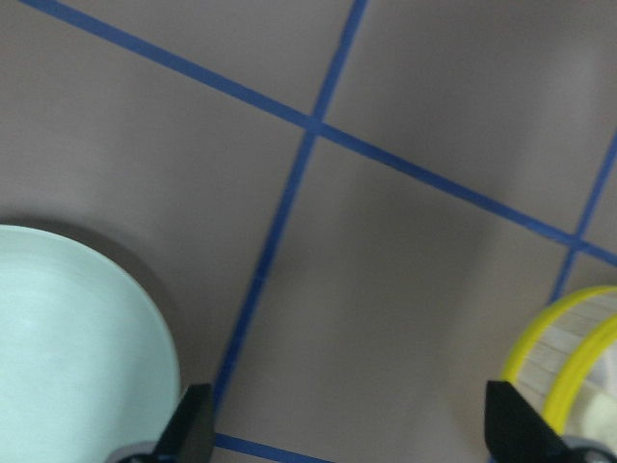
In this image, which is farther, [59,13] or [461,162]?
[461,162]

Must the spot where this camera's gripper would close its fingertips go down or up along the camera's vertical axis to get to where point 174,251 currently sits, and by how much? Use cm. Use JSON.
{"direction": "up", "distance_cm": 4.4}

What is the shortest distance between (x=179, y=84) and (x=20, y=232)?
0.14m

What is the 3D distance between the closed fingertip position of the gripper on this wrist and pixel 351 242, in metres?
0.18

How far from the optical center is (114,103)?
0.29 metres

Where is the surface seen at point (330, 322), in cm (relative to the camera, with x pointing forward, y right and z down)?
(33.8, 1.3, 7.0)

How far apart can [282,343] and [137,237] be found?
0.13 m

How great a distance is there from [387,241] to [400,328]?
0.07 m

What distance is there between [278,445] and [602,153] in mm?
357

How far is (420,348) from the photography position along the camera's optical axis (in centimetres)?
35.7

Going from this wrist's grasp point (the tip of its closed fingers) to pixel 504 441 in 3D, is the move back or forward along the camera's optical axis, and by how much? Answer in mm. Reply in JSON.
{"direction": "back", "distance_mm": 29}

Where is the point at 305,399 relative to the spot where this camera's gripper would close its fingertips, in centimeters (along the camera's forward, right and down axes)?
(17.9, -1.8, 7.0)

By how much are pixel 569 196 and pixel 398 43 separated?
0.631 ft

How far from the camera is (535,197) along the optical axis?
0.37 meters

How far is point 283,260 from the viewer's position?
0.33 metres

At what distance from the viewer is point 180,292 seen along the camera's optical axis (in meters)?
0.31

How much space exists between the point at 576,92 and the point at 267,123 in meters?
0.26

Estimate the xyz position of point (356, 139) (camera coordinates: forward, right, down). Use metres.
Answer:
(0.329, 0.032, -0.067)

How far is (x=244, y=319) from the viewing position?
0.32 metres

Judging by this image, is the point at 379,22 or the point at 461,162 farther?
the point at 461,162

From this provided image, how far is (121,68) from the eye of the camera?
29.0 centimetres

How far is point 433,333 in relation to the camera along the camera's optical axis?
35.8cm

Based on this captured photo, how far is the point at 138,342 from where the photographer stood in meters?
0.30

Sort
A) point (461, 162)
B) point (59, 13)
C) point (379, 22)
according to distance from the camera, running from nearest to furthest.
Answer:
point (59, 13) → point (379, 22) → point (461, 162)

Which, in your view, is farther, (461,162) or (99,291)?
(461,162)

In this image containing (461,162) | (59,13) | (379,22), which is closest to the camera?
(59,13)

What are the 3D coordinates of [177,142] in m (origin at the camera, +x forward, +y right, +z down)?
(0.302, -0.091, -0.060)
